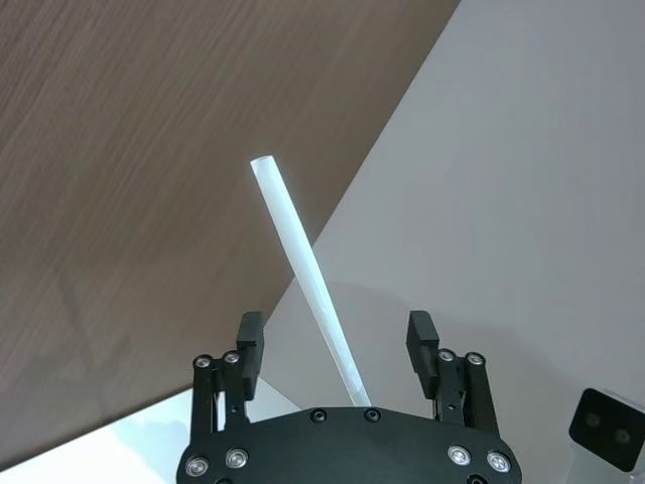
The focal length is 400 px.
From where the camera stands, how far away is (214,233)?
0.408 meters

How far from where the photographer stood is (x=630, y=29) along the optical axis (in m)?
0.604

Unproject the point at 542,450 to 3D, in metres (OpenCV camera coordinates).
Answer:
(0.320, 0.313, 0.575)

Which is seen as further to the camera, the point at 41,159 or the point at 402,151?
the point at 402,151

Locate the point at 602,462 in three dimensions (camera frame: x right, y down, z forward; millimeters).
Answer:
(177, 144, 251)

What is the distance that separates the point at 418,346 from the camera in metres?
0.167

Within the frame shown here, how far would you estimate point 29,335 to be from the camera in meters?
0.269

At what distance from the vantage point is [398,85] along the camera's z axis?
65.3 cm

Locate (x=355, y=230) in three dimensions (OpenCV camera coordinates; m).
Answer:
(0.055, -0.010, 0.703)

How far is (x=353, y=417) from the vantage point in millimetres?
137

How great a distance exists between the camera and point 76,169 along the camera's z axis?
0.769ft

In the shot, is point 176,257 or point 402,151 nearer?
point 176,257

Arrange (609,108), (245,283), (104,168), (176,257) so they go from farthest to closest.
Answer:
(609,108) > (245,283) > (176,257) > (104,168)

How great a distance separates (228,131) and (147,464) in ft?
1.147

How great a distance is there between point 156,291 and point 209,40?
0.750 ft

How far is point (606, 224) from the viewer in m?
0.584

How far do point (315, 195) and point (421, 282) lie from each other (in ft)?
0.749

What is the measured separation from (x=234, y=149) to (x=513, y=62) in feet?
1.738

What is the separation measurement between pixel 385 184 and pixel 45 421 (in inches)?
21.94

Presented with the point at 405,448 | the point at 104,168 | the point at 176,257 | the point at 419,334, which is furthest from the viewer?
the point at 176,257

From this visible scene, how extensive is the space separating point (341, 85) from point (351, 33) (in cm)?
6.1

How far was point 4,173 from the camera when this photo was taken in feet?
0.659

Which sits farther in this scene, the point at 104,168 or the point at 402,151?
the point at 402,151
